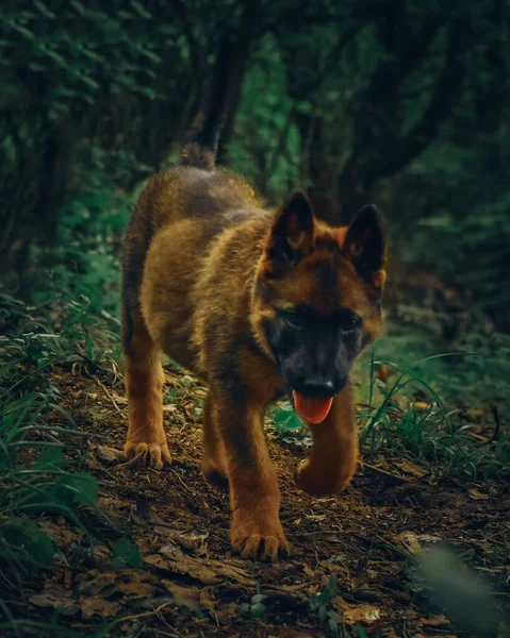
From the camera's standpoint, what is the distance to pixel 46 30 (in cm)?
723

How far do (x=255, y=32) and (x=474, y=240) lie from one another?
18.0 feet

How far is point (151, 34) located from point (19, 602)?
19.7ft

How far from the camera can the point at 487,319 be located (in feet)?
35.6

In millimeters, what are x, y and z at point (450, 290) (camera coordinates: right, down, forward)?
(2899, -418, 12359)

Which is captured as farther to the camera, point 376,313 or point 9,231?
point 9,231

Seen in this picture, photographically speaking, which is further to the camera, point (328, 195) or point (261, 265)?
point (328, 195)

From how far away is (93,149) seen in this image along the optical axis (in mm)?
8242

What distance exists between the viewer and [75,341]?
5.64m

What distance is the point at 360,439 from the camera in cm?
517

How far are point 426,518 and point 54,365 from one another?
7.97 ft

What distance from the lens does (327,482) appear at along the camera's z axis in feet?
13.6

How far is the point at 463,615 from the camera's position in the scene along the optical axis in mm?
3465

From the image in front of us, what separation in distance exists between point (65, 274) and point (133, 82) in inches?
81.9

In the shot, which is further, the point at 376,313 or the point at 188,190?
the point at 188,190

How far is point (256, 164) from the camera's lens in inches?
450

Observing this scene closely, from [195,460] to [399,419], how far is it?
1452 millimetres

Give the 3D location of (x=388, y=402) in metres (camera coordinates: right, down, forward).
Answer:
(0.82, 0.52, 5.17)

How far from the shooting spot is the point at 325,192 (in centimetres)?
984

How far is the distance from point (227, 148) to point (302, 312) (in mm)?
4886

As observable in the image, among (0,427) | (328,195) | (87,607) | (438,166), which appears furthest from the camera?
(438,166)

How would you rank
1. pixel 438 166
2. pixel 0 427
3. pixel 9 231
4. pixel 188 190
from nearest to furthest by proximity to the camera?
1. pixel 0 427
2. pixel 188 190
3. pixel 9 231
4. pixel 438 166

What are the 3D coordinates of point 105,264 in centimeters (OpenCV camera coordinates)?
(-124, -46, 693)
